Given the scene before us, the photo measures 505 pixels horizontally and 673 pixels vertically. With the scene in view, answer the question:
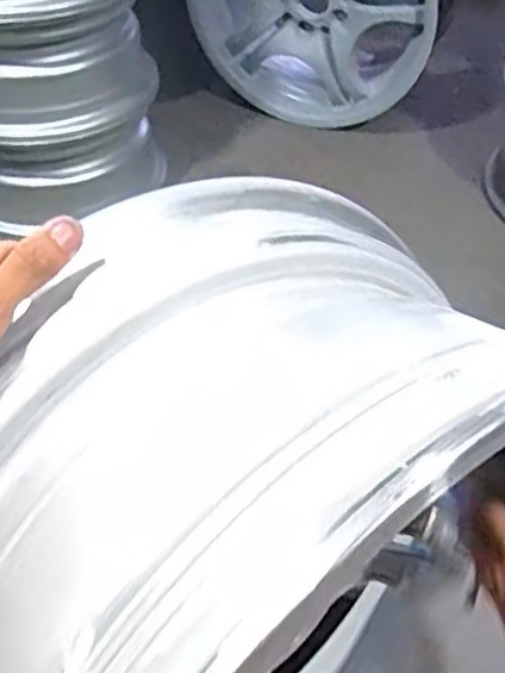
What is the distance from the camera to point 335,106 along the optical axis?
1.437 m

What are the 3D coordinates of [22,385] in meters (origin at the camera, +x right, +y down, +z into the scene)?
(-0.099, 0.021, 0.345)

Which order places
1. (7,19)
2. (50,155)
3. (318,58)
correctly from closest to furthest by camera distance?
(7,19), (50,155), (318,58)

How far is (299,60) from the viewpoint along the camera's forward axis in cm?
143.8

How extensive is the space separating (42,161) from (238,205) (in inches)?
36.51

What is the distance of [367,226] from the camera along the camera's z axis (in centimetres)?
47.3

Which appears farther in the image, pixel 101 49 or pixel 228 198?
pixel 101 49

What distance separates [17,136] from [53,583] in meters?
1.053

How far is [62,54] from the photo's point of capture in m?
1.148

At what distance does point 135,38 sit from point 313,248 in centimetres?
88.5

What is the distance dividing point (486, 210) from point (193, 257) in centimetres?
100.1

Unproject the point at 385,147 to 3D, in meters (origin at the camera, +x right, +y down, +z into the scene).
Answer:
(0.232, -0.332, 1.358)

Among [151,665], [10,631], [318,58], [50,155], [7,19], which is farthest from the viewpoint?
[318,58]

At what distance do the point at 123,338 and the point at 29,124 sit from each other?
37.43 inches

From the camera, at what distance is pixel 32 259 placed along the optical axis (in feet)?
1.164

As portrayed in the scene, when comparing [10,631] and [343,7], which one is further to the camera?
[343,7]

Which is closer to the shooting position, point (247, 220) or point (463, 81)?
point (247, 220)

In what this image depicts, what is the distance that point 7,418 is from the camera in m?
0.343

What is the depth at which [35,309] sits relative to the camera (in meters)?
0.370

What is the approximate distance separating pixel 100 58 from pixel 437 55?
0.876 m

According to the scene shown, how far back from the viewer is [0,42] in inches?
44.05

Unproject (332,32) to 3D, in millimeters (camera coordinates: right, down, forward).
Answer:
(143, -542, 1375)

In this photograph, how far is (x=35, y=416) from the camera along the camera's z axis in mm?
347
